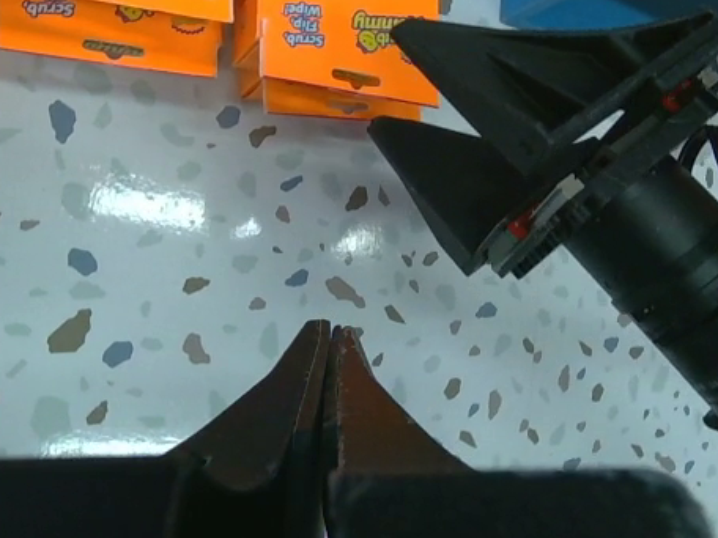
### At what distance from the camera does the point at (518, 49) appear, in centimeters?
roughly 22.7 cm

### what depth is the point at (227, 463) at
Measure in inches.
roughly 2.8 in

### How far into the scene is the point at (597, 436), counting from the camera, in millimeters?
roughly 495 mm

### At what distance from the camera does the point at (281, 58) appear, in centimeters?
roughly 27.9 cm

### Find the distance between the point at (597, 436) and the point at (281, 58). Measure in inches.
roughly 15.3 in

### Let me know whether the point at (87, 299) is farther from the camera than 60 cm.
no

